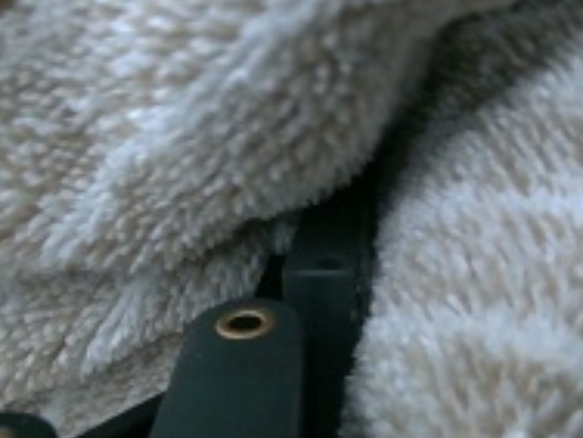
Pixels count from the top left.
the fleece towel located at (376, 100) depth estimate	8cm
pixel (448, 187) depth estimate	7cm
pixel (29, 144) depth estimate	9cm
